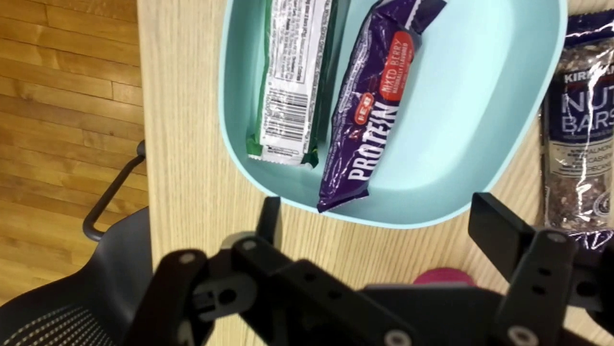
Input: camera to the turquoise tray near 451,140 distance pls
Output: In camera coordinates, the turquoise tray near 451,140 has a depth of 24.2 cm.
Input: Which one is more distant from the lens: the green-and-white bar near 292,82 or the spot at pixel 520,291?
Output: Given the green-and-white bar near 292,82 and the spot at pixel 520,291, the farther one from the lens is the green-and-white bar near 292,82.
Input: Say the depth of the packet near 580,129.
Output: The range from the camera to the packet near 580,129 is 21.2 cm.
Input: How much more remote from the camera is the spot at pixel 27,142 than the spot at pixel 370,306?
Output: Taking the spot at pixel 370,306 as the reference, the spot at pixel 27,142 is farther away by 109.2 cm.
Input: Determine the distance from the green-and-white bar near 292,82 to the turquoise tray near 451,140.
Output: As the crow flies, the green-and-white bar near 292,82 to the turquoise tray near 451,140 is 11.8 cm.
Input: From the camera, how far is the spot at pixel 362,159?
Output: The camera sees the spot at pixel 362,159 at a depth of 21.9 cm.
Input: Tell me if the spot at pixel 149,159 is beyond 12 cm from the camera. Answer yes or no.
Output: Yes
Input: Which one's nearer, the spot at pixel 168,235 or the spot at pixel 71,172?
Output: Of the spot at pixel 168,235 and the spot at pixel 71,172, nearest the camera position is the spot at pixel 168,235.
